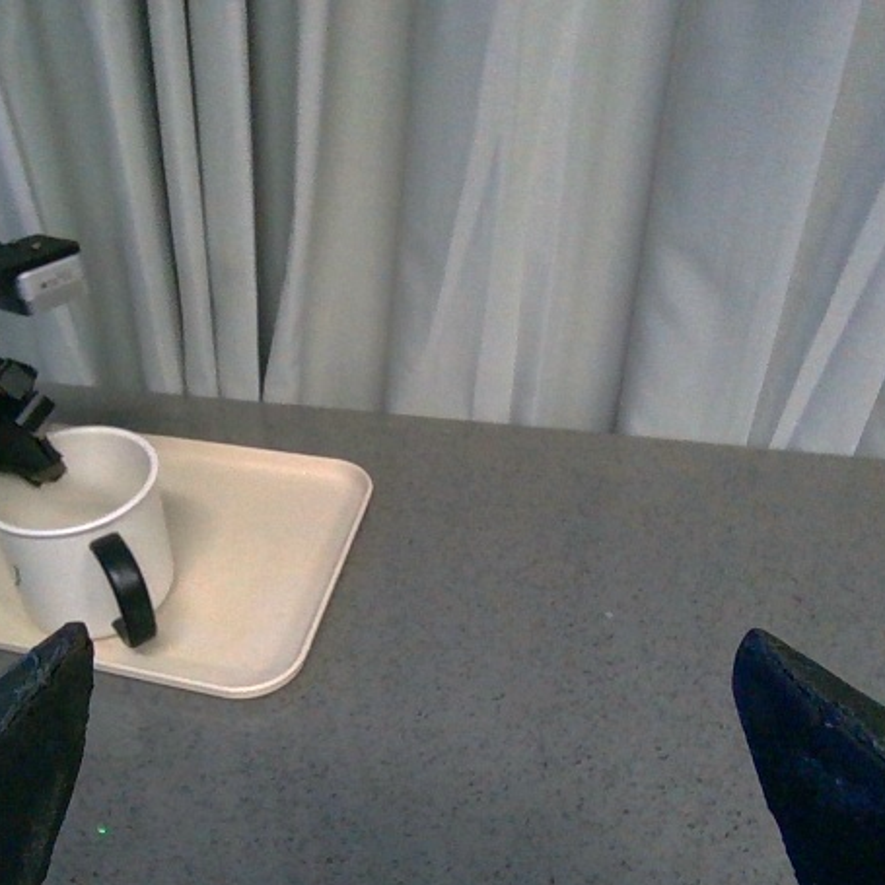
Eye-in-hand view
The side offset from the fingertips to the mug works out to 14.4cm left.
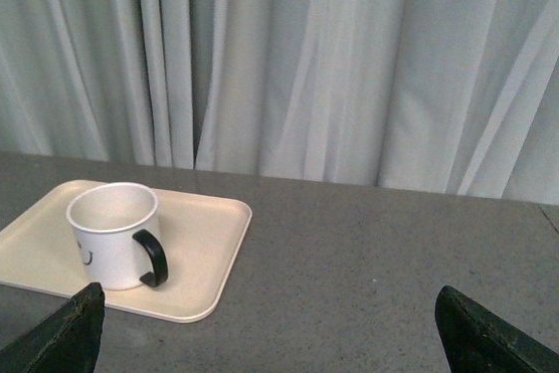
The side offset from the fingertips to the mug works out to 15.9cm left.
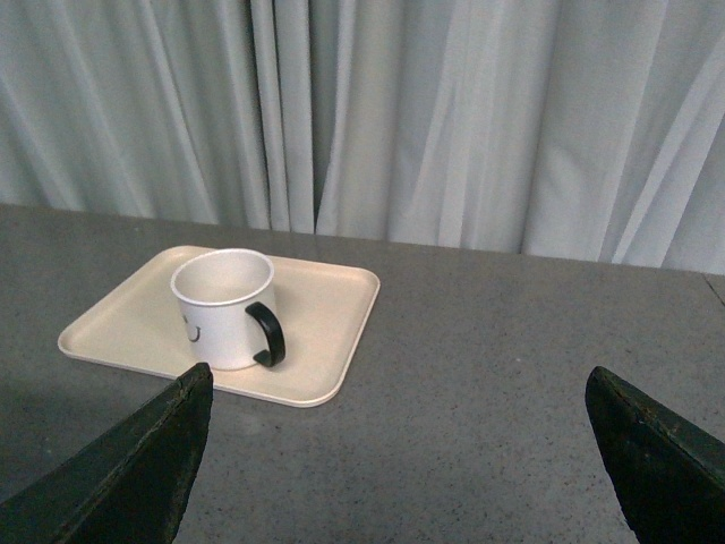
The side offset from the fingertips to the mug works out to 15.8cm left.
